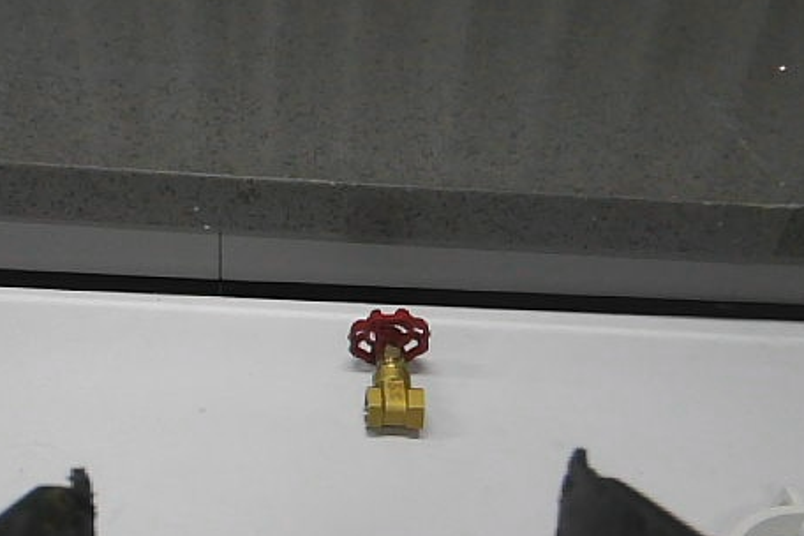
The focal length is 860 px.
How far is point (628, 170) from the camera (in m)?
0.597
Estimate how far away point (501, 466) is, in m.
0.500
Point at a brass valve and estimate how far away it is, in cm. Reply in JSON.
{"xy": [387, 341], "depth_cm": 54.4}
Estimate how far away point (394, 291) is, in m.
0.619
